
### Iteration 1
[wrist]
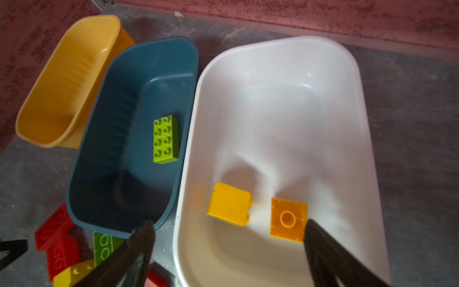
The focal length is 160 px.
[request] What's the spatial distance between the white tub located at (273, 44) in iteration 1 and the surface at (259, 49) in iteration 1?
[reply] 1.5 centimetres

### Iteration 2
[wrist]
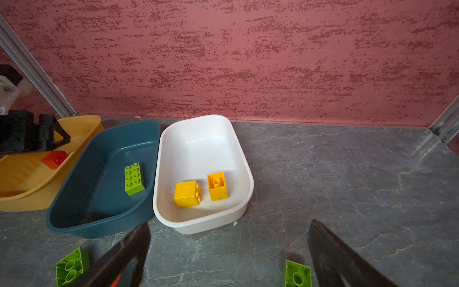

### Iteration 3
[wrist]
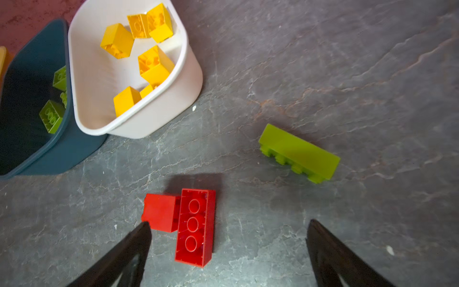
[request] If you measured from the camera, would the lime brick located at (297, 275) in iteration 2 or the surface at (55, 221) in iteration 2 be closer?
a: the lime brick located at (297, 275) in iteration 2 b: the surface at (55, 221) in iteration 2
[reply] a

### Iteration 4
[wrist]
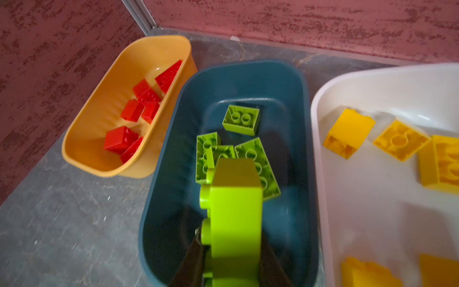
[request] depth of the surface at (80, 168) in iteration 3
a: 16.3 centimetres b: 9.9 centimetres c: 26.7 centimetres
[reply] c
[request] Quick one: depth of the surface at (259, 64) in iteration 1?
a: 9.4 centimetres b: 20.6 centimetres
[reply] b
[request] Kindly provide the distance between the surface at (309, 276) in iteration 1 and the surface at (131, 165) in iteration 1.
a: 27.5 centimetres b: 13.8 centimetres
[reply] a
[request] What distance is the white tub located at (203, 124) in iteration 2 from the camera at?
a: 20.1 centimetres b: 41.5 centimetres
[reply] b
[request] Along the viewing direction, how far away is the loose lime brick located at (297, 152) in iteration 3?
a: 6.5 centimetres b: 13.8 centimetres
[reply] b
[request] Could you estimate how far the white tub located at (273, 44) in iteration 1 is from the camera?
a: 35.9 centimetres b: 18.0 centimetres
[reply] b
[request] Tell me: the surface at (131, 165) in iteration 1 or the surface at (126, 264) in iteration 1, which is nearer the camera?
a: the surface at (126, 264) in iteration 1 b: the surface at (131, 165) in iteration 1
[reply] a
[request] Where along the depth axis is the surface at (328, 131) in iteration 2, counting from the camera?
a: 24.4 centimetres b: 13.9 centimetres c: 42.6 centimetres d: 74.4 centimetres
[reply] c
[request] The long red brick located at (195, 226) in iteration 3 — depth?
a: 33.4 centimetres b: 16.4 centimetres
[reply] b
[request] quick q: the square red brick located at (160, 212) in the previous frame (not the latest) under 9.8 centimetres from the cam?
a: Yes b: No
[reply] b
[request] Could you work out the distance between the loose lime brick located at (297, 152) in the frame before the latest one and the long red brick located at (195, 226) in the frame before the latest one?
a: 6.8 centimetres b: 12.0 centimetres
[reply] b
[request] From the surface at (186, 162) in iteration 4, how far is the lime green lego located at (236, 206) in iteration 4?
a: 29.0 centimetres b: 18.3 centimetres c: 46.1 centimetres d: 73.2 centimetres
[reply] b
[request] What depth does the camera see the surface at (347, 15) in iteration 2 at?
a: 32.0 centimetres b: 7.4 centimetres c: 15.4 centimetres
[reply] a
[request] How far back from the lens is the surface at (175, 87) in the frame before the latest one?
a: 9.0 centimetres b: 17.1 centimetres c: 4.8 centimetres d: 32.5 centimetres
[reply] b
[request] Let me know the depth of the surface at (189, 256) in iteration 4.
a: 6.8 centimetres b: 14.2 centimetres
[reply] a
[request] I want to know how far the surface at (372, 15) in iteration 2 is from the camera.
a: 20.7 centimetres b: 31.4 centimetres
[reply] b
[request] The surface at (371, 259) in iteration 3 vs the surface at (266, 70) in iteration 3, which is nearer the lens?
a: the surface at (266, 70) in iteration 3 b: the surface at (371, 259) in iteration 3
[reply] b
